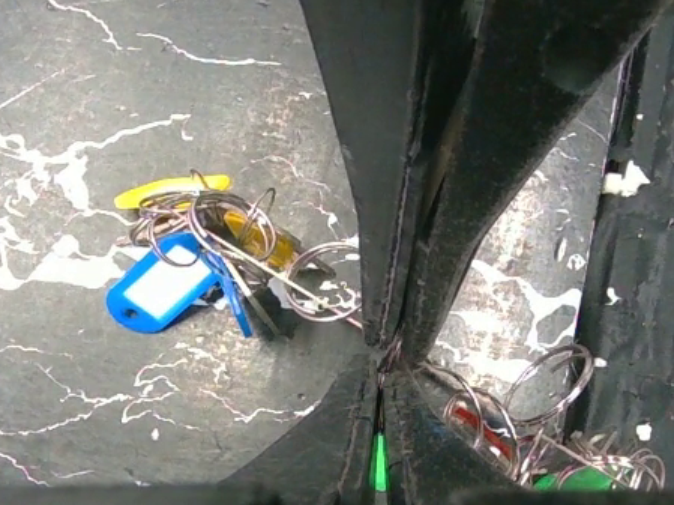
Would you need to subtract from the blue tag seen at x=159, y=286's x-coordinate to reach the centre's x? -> no
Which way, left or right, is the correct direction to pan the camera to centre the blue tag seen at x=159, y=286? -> left
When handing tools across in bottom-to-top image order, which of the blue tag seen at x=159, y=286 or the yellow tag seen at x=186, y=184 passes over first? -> the blue tag
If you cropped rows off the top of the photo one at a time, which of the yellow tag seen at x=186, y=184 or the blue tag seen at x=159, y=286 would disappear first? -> the yellow tag
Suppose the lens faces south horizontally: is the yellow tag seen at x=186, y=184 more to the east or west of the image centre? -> east
